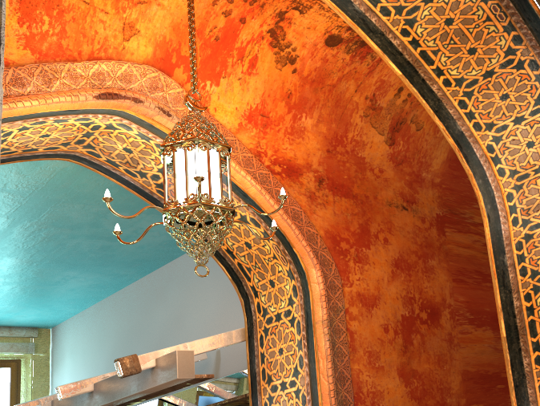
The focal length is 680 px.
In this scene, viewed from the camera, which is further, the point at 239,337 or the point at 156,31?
the point at 239,337

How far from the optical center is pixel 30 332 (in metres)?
12.9

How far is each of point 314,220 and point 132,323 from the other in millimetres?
4840

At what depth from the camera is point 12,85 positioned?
5.55m

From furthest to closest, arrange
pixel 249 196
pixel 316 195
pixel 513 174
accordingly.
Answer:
pixel 316 195 → pixel 249 196 → pixel 513 174

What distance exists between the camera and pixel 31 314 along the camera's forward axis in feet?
40.0

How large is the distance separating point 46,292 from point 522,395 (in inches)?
324

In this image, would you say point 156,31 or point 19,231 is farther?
point 19,231

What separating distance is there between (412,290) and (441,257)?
73 centimetres

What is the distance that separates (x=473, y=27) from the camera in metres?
4.41

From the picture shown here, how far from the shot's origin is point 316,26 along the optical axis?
6511 mm

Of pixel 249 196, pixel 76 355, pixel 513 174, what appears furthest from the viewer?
pixel 76 355

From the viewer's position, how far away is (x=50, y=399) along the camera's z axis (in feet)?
28.2

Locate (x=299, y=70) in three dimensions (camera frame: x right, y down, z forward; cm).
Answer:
(27, -125, 678)

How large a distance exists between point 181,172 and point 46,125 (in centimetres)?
163

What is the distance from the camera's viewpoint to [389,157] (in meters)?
7.67

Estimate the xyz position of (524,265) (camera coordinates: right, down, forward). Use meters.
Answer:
(1.78, 0.42, 4.61)

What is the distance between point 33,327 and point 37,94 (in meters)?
8.21

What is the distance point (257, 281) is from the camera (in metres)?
7.16

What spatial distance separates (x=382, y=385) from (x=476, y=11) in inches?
149

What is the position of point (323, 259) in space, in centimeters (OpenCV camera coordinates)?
(51, 54, 671)

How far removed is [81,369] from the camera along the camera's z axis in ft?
39.1

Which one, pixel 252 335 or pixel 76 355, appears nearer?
pixel 252 335
